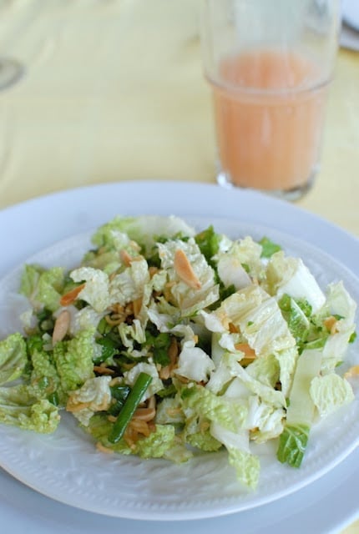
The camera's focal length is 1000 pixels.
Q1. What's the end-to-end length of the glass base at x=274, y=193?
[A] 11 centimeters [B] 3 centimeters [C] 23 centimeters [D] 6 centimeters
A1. D

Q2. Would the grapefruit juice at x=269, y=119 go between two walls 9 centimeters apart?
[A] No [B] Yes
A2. B

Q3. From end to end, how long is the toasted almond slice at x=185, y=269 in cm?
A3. 2 centimeters.

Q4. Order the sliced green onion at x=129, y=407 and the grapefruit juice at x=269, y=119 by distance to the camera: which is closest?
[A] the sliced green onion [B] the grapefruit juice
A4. A

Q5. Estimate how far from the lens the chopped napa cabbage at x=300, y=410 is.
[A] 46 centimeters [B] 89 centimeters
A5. A

